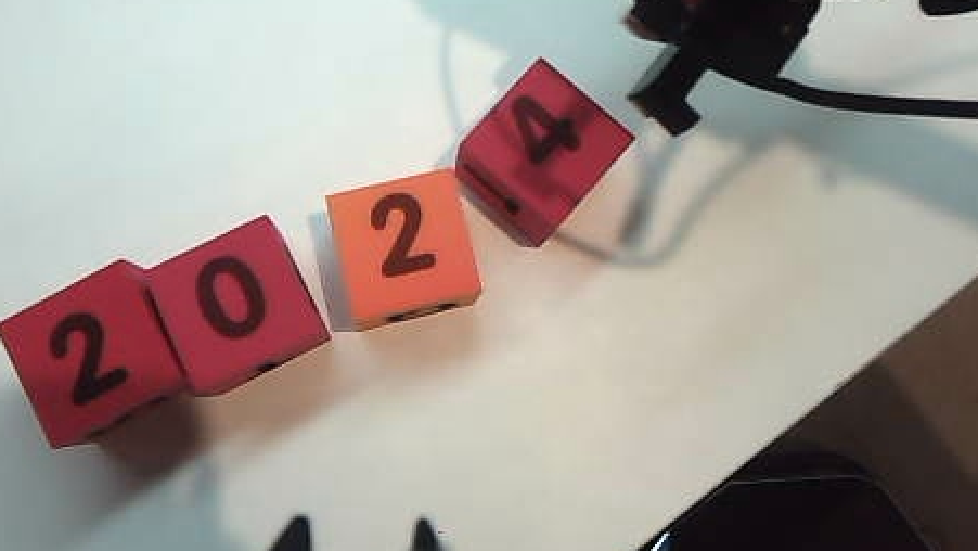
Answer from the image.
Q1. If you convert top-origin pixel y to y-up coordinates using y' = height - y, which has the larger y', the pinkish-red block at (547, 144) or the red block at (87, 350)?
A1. the pinkish-red block

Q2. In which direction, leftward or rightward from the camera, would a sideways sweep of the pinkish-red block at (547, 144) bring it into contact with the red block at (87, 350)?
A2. leftward

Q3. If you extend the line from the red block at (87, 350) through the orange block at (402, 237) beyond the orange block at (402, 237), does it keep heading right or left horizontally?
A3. right

